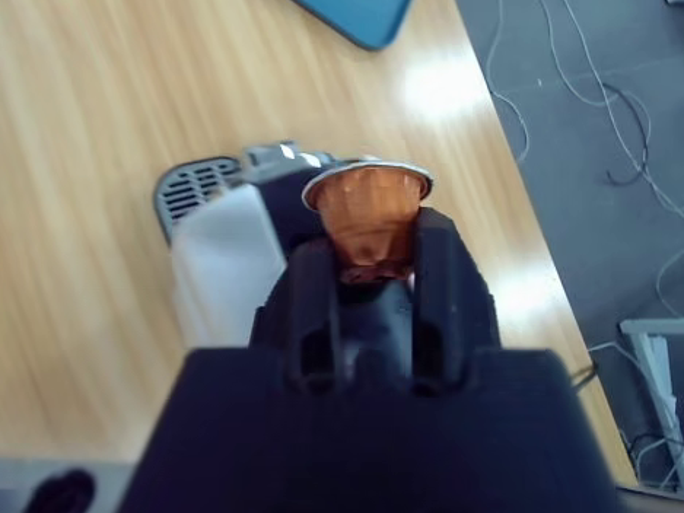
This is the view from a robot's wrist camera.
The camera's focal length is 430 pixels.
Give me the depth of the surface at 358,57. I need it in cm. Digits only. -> 45.7
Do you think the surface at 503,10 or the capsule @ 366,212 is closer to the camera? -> capsule @ 366,212
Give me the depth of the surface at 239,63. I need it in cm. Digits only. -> 40.4
